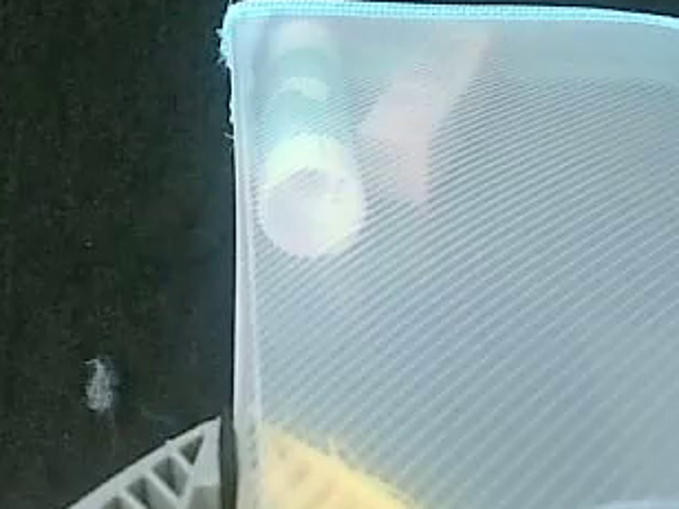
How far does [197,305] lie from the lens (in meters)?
0.246

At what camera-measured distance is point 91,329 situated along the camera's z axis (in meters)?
0.245

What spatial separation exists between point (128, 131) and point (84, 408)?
70 mm

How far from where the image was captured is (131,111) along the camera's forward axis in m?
0.254

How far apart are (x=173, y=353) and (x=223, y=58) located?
7.6cm

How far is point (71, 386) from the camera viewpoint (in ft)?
0.793

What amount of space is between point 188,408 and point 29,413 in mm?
38

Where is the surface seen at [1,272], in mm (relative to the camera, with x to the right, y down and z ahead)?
(-83, 4, 246)

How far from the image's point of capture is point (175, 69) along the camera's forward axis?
0.842ft

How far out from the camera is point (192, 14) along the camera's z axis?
0.851 feet

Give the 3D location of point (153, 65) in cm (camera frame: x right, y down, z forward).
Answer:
(-4.7, -4.8, 25.7)

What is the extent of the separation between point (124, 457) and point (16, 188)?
0.072 metres

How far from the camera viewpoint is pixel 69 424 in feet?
0.788

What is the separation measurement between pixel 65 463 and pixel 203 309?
0.050 metres

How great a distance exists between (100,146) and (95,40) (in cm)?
2.7

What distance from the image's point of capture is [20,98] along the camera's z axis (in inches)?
10.01

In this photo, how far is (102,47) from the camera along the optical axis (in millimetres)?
257

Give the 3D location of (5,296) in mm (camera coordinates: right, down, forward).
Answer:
(-82, 10, 245)
